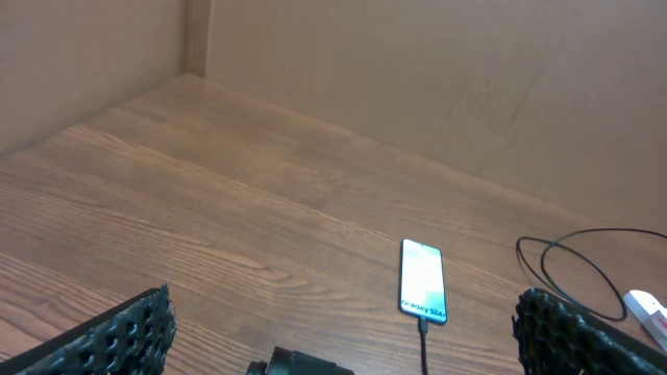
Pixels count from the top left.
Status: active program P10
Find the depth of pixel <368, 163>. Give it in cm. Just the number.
82.3
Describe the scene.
A phone with a lit, light blue screen lies on a brown wood-grain surface with a black cable at its lower end. Another dark cable curls on the right near a white object at the edge, and a black object is at the bottom. Two dark textured gripper fingers reach in from the lower corners, and plain brownish walls stand behind.
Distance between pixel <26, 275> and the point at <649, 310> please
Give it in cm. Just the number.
98.3
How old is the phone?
I can't tell the phone's age from this photo.
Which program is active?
The active program is P10.
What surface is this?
It's a brown surface with a wood-grain look.
